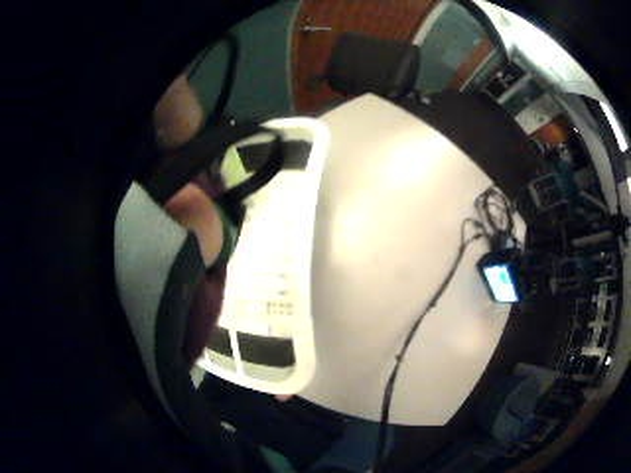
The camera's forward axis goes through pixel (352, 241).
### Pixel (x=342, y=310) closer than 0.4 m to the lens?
yes

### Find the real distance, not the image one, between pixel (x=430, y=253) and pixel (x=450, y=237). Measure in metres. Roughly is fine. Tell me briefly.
Straight line: 0.06 m.

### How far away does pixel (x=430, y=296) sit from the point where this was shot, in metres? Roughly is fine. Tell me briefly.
The depth is 0.27 m.

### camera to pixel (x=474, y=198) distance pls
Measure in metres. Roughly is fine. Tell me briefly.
Around 0.30 m.

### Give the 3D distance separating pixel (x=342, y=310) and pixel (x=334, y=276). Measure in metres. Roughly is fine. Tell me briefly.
It comes to 0.06 m.

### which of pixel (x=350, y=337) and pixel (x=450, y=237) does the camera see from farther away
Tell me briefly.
Pixel (x=450, y=237) lies farther out.

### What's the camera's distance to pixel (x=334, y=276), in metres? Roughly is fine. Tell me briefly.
0.27 m or so.

